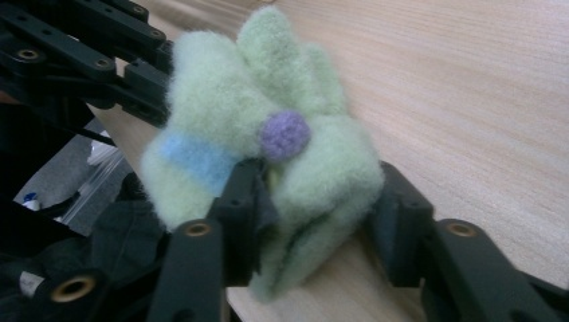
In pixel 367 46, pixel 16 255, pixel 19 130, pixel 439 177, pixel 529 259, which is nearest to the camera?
pixel 529 259

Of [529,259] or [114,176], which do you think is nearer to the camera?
[529,259]

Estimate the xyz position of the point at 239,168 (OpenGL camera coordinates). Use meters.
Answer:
(-0.013, -0.002, -0.087)

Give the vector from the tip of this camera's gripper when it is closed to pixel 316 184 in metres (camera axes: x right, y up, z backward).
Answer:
(0.000, 0.000, 0.032)

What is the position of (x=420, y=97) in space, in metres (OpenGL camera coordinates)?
(0.058, 0.027, -0.122)

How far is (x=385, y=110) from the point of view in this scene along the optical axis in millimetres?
127

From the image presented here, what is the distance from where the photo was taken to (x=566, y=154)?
0.09m

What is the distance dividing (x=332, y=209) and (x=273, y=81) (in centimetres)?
5.1

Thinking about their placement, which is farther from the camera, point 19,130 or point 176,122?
point 19,130

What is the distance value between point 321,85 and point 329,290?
0.08 meters

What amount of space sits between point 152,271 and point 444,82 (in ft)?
0.41

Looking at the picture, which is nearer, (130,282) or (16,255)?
(130,282)

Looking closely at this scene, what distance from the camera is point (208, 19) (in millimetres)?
223

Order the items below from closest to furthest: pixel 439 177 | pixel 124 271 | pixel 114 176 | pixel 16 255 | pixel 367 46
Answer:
pixel 439 177
pixel 367 46
pixel 124 271
pixel 16 255
pixel 114 176

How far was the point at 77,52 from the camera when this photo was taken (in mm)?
116

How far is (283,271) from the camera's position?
88 mm

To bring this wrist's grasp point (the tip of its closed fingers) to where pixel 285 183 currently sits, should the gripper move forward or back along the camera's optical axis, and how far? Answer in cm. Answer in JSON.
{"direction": "back", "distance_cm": 2.7}

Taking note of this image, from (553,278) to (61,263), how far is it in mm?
355

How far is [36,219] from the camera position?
0.40 meters

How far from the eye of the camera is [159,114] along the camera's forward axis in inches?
5.05

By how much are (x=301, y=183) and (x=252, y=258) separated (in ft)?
0.08

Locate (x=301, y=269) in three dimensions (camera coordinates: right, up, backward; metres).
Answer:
(0.005, -0.032, -0.087)

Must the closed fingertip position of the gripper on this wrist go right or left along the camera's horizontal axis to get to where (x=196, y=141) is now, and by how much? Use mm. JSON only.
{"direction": "left", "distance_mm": 40}

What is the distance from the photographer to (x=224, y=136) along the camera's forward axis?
4.11 inches

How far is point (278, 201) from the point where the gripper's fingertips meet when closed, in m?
0.03

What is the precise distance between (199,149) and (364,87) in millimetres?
81

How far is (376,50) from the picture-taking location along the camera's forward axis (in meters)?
0.14
